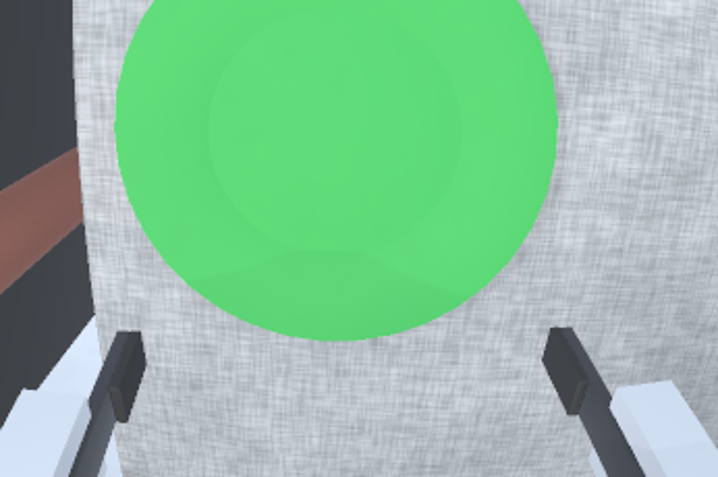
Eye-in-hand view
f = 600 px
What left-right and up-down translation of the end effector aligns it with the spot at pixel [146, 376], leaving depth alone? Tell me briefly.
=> Just 12.3 cm left and 20.2 cm down.
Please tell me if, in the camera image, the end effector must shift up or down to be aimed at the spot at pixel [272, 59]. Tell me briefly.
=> Up, in the image.
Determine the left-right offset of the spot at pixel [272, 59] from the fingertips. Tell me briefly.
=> 2.8 cm left, approximately.
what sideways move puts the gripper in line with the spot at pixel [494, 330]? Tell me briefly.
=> From here, 11.5 cm right.
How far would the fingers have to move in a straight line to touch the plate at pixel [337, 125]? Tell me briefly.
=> 22.0 cm from the fingertips.
